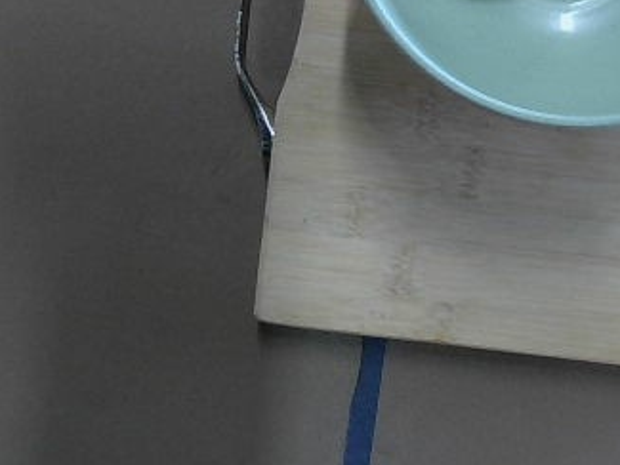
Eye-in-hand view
distance from pixel (321, 143) to the board located at (578, 242) is roughly 3.9 in
In this image, the depth of the board located at (578, 242) is roughly 12.2 in.
The vector from pixel (63, 176) to pixel (289, 100) has a length of 3.5 in.
Taking depth into account, pixel (535, 218) and pixel (147, 443) are 6.5 in apart.
The depth of pixel (535, 218) is 12.2 in.
The camera is separated from pixel (321, 143) by 12.5 in.
Pixel (63, 176) is at a depth of 13.3 in.
From the look of it, pixel (428, 315) is 12.6 in from the camera.
